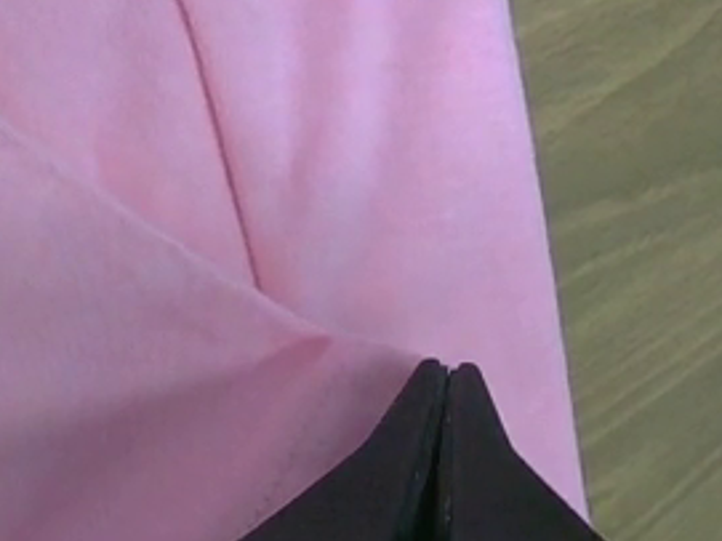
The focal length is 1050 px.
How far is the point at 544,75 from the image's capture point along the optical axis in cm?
21.8

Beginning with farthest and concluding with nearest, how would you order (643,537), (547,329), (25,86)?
(643,537), (547,329), (25,86)

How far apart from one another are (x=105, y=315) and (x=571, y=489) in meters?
0.111

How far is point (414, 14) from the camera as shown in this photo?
18.2 centimetres

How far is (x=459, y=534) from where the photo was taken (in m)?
0.086

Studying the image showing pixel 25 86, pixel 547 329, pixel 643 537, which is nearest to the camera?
pixel 25 86

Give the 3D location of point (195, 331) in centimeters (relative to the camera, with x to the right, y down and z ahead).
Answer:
(-2.5, 0.9, 16.7)

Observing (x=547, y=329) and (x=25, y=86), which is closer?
(x=25, y=86)

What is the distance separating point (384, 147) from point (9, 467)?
7.7cm

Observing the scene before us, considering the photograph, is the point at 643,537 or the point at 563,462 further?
the point at 643,537

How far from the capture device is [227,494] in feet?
0.571

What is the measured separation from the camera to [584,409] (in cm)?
23.2

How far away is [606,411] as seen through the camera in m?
0.236

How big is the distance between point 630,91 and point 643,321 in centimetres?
5.4

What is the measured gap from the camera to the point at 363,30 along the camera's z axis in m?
0.178

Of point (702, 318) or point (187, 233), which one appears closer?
point (187, 233)

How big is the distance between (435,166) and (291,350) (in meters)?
0.041

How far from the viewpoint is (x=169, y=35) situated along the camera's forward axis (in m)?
0.163

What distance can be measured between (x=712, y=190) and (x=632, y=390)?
5.5 centimetres

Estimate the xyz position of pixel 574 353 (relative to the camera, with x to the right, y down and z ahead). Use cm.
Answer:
(4.7, 1.8, 22.8)

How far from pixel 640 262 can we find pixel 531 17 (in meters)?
0.064

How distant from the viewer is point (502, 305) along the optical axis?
19.8 cm

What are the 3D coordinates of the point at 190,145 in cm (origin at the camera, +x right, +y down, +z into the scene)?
(-2.6, -2.0, 16.7)
